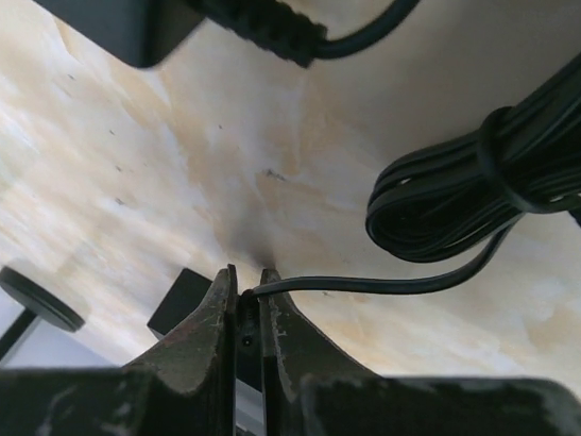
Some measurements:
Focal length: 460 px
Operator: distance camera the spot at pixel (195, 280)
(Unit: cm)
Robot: around 18.4 centimeters
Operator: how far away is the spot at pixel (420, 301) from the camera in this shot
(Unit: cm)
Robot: around 11.9 centimeters
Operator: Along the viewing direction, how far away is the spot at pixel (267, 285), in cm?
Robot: around 12.4 centimeters
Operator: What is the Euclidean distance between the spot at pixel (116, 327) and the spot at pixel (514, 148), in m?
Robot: around 0.426 meters
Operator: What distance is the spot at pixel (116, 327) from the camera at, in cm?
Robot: around 42.4 centimeters
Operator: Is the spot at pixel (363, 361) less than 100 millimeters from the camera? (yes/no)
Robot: no
